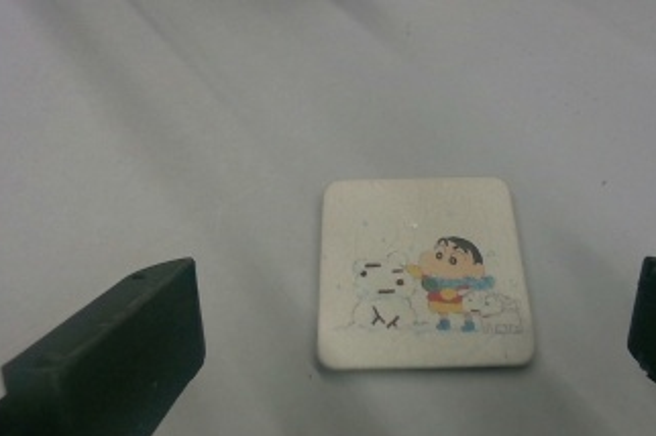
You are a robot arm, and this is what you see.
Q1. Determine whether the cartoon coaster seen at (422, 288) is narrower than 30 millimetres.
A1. No.

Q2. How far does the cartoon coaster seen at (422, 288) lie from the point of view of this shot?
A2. 124 millimetres.

